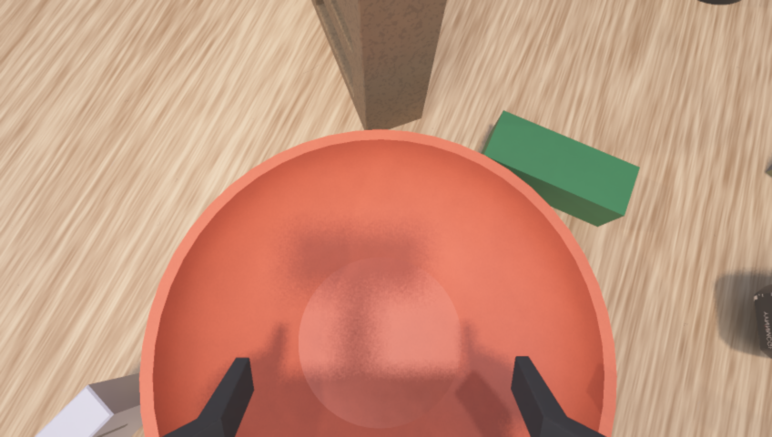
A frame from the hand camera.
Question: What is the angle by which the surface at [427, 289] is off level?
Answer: about 0°

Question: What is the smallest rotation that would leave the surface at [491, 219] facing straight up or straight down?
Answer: about 48°

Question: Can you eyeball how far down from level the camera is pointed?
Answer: about 75°

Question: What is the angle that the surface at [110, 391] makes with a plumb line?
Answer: about 0°

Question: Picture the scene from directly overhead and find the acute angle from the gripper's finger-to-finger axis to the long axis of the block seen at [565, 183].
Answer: about 25°

